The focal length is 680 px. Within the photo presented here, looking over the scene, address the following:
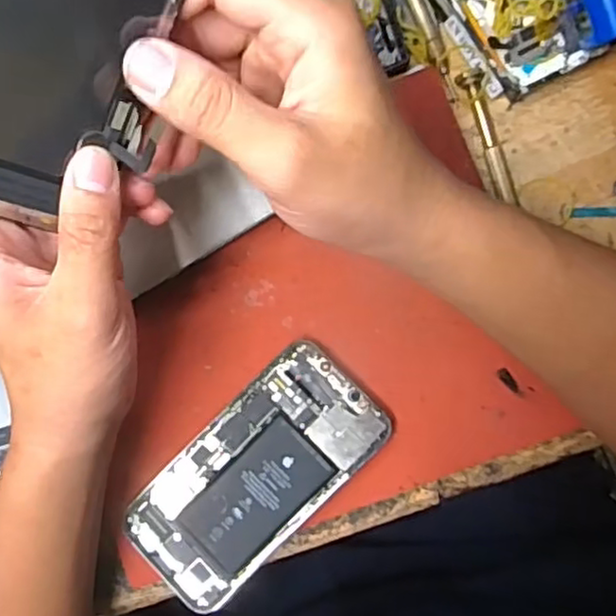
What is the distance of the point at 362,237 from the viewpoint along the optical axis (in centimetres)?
26.2

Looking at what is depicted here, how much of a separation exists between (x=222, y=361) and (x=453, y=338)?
12.3 centimetres

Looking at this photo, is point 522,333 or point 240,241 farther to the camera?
point 240,241

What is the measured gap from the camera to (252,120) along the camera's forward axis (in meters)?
0.23

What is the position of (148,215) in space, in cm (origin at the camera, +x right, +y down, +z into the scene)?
(-6.8, -3.8, 28.1)

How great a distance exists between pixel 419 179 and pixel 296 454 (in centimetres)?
16.4

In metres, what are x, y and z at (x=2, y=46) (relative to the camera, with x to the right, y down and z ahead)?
(-0.152, -0.129, 0.326)

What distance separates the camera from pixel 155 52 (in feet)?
0.74

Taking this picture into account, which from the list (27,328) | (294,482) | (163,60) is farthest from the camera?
(294,482)

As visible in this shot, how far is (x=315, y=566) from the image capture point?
0.52 m

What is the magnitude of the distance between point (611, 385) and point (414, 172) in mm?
128

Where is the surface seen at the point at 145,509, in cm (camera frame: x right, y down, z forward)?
(-9.0, 11.1, 35.7)

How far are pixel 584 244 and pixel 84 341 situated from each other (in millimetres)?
200

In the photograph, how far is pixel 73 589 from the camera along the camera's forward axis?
30.9 cm

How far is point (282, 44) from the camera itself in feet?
0.79

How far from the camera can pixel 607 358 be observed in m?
0.29

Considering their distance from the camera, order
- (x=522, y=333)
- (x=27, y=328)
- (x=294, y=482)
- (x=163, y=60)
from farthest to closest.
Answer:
(x=294, y=482) > (x=522, y=333) > (x=27, y=328) > (x=163, y=60)

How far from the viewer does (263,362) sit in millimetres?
366

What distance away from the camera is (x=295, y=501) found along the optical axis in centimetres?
35.2

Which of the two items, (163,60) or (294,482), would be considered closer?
(163,60)

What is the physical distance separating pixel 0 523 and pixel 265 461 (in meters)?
0.13

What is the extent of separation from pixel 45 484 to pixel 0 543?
4.1cm

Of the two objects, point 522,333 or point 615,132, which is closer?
point 522,333
